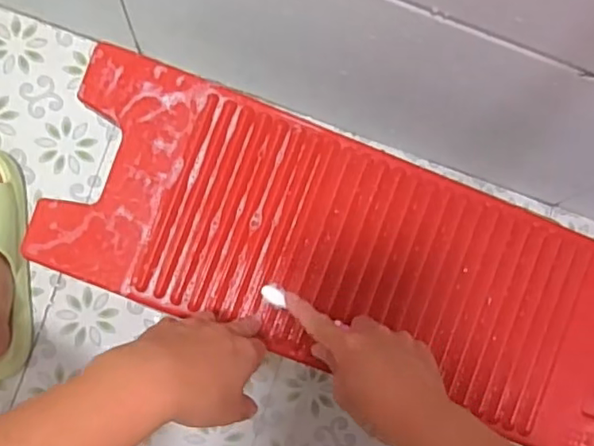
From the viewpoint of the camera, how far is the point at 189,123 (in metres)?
0.501

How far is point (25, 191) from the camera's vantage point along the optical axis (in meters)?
0.740

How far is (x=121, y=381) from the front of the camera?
28.8 cm

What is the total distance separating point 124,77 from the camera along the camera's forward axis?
1.667 ft

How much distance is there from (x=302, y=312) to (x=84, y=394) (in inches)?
8.09

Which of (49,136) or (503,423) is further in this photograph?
(49,136)

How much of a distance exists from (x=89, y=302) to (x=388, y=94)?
480mm

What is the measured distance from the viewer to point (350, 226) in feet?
1.618

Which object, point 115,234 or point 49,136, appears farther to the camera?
point 49,136

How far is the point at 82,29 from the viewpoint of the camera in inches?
31.67

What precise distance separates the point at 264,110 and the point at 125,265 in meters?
0.177

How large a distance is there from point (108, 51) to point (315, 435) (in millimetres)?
506

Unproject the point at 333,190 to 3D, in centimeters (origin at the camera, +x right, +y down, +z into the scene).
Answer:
(3.2, -2.5, 49.6)

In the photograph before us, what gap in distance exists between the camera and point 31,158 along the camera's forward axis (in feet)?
2.489

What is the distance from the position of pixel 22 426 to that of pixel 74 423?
2.2 centimetres

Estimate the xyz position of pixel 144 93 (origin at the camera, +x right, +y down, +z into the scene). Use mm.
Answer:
(-129, -106, 505)

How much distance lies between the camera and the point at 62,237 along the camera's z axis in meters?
0.494

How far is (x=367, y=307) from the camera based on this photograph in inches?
19.09

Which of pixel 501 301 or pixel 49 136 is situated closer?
pixel 501 301

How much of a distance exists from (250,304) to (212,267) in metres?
0.045

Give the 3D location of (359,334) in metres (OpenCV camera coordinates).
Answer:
(0.045, 0.082, 0.403)
